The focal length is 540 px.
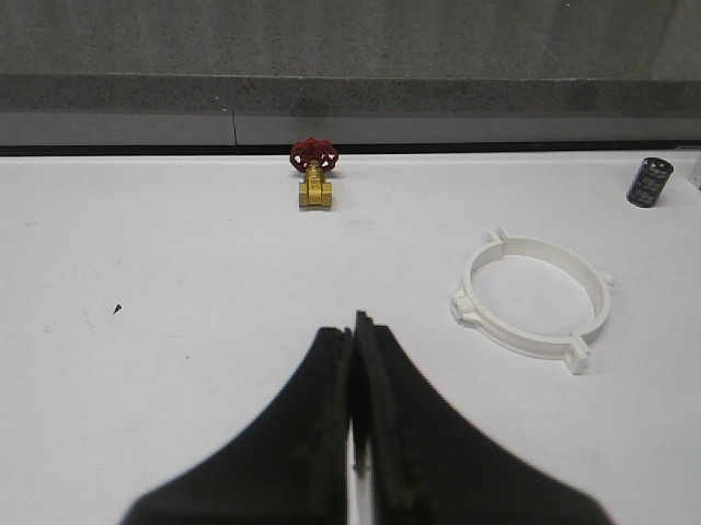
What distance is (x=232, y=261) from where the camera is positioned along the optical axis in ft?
1.588

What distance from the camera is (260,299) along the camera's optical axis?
45.2cm

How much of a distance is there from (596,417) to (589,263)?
5.77 inches

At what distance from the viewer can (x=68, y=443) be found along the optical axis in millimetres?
350

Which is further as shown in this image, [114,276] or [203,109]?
[203,109]

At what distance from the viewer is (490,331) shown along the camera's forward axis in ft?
1.409

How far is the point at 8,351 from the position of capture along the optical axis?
0.401m

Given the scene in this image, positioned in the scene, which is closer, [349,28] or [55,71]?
[55,71]

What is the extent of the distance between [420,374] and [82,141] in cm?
60.2

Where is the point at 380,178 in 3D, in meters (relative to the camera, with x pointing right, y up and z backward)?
(0.032, 0.066, -0.593)

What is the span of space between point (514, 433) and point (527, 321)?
4.24 inches

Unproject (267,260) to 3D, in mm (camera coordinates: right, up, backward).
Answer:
(-76, -21, -488)

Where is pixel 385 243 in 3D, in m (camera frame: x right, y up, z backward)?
(0.032, -0.005, -0.514)

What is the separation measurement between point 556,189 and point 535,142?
0.290ft

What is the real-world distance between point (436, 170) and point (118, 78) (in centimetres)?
34.7

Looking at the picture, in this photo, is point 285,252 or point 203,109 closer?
point 285,252

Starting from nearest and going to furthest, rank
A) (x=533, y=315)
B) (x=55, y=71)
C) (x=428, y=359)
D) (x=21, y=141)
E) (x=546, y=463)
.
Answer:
(x=546, y=463), (x=428, y=359), (x=533, y=315), (x=55, y=71), (x=21, y=141)

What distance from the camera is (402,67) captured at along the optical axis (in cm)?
58.6

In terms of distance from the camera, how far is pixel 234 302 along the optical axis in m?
0.448

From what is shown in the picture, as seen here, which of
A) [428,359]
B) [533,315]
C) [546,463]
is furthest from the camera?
[533,315]

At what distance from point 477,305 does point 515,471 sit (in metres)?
0.378

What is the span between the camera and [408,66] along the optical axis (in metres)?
0.589

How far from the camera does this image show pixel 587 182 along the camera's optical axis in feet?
1.984
